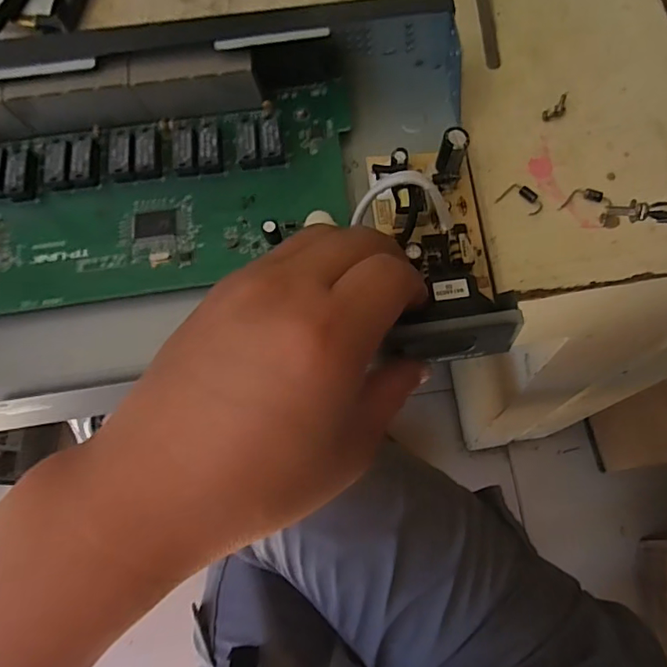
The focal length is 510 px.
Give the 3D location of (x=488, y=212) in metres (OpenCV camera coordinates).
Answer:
(0.082, -0.062, 0.253)

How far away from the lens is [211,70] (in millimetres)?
260

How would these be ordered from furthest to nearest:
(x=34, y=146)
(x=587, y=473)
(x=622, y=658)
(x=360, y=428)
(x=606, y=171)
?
1. (x=587, y=473)
2. (x=622, y=658)
3. (x=34, y=146)
4. (x=606, y=171)
5. (x=360, y=428)

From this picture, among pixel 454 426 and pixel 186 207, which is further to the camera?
pixel 454 426

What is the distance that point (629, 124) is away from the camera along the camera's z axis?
9.98 inches

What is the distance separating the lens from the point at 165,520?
0.492ft

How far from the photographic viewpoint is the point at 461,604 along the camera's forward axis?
14.34 inches

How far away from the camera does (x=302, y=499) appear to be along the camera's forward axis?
0.520ft

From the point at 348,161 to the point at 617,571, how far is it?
0.933 meters

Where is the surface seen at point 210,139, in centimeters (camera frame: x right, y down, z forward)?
(-5.7, -9.6, 27.0)

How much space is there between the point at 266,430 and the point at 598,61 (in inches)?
10.80

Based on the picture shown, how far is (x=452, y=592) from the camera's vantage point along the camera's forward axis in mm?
367

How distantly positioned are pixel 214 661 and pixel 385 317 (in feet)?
1.311

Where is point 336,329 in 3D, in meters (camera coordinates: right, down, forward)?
(0.002, -0.001, 0.148)

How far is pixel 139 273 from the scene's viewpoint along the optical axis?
10.30 inches

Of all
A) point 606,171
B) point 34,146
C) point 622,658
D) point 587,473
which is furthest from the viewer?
point 587,473

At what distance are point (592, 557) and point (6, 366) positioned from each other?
3.175ft

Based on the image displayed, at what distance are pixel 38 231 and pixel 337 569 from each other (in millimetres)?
282

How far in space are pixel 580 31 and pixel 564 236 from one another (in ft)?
0.434

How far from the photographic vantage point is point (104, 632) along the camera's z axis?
0.150 m

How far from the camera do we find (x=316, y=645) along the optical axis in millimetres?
410

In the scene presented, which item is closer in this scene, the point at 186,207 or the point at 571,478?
the point at 186,207

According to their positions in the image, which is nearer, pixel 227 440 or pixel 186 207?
pixel 227 440
